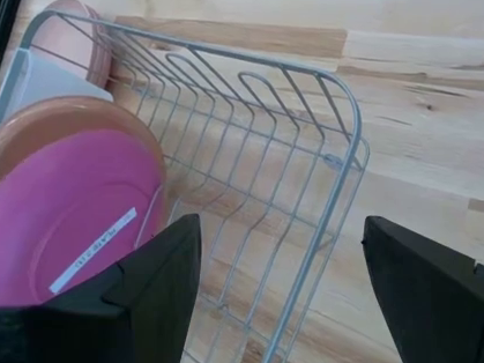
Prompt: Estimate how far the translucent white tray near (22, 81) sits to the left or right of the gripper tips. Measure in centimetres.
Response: For the translucent white tray near (22, 81): 23.1 cm left.

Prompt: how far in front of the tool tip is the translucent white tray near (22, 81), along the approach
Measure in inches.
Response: Roughly 10.5 in ahead of the tips.

